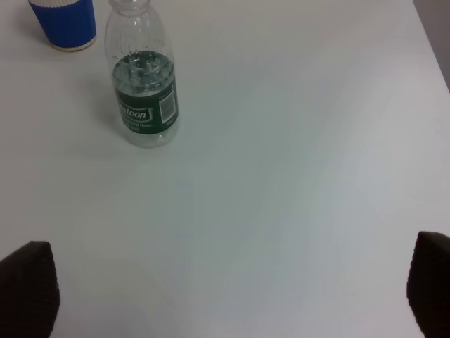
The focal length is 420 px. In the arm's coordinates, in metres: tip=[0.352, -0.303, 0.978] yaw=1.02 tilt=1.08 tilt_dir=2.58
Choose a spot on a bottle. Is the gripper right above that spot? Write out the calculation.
Bottle: at (144, 92)
Going straight down, the gripper lands: below the image
Offset right in the image ≈ -0.071 m
Offset up in the image ≈ 0.245 m
Image right, in the arm's axes = (cos(yaw), sin(yaw)) = (cos(1.02), sin(1.02)) = (0.523, 0.852)
Image up, in the arm's axes = (-sin(yaw), cos(yaw)) = (-0.852, 0.523)
Move = offset right * image right + offset up * image up = -0.071 * (0.523, 0.852) + 0.245 * (-0.852, 0.523) = (-0.246, 0.068) m
New position = tip + move = (0.352, -0.303) + (-0.246, 0.068) = (0.106, -0.235) m
Length of the move = sqrt((-0.246)^2 + 0.068^2) = 0.255 m
Lined up (within 0.02 m)? 0.255 >= 0.02, so no
